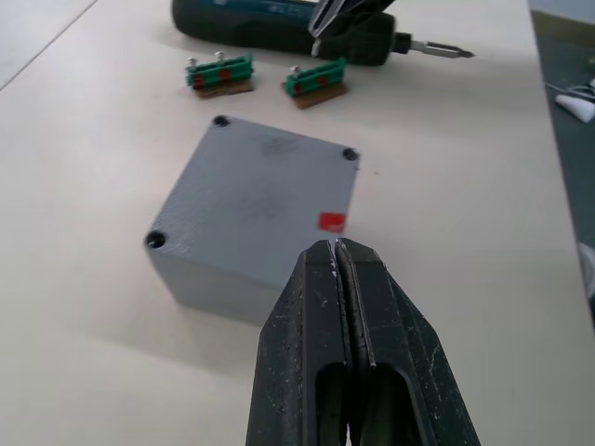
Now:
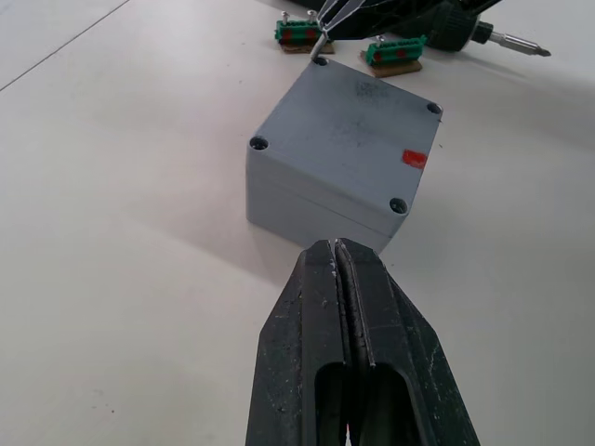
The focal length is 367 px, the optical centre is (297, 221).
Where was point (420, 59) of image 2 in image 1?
[345, 81]
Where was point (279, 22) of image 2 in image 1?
[188, 69]
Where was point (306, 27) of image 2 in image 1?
[218, 69]
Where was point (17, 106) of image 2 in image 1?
out of view
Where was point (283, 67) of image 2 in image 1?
[200, 114]
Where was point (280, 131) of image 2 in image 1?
[180, 219]
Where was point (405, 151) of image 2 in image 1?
[321, 215]
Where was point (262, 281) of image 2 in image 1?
[200, 369]
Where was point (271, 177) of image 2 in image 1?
[180, 270]
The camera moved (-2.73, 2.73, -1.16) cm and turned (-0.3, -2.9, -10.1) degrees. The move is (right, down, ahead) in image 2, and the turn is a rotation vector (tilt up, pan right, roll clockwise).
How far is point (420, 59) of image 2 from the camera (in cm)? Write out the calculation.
Match in image 1: (345, 81)
Lens distortion: small
Corrected for the turn = (345, 81) rotated by (0.3, 2.9, 10.1) degrees = (388, 90)
Shift in x = 388 - 420 = -32 px
Pixels from centre = 388 - 297 = 91 px
Depth = (focal length * move right - pixels from centre * move ahead) / shift = (367 * (-2.73) - 91 * (-1.16)) / (-32) = (-1001.91 - (-105.56)) / (-32) = -896.35 / (-32) = 28.0 cm
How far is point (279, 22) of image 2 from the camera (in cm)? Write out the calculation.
Match in image 1: (188, 69)
Lens distortion: small
Corrected for the turn = (188, 69) rotated by (0.3, 2.9, 10.1) degrees = (236, 54)
Shift in x = 236 - 279 = -43 px
Pixels from centre = 236 - 297 = -61 px
Depth = (focal length * move right - pixels from centre * move ahead) / shift = (367 * (-2.73) - (-61) * (-1.16)) / (-43) = (-1001.91 - 70.76) / (-43) = -1072.67 / (-43) = 24.9 cm
